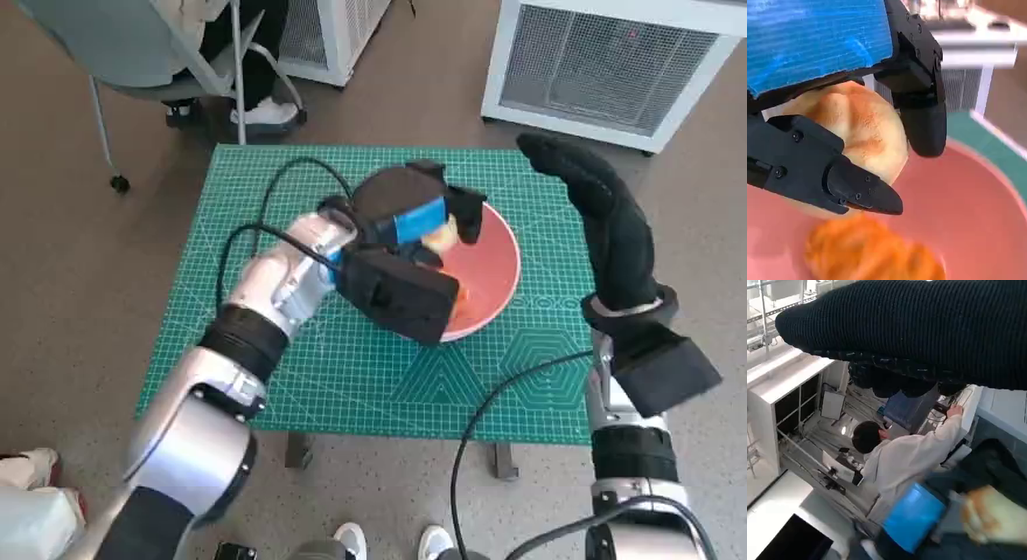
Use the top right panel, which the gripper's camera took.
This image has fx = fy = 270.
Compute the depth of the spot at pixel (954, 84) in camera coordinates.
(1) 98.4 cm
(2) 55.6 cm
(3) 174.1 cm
1
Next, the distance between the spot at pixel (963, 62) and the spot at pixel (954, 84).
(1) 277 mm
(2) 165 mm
2
